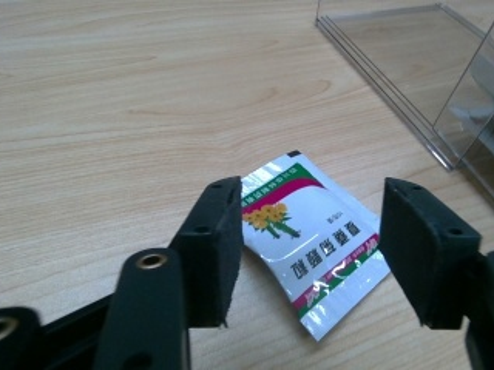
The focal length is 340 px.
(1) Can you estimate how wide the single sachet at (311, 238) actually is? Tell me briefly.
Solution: About 8.3 centimeters across.
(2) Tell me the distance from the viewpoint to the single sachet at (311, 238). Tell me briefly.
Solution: The camera is 15.4 centimeters from the single sachet at (311, 238).
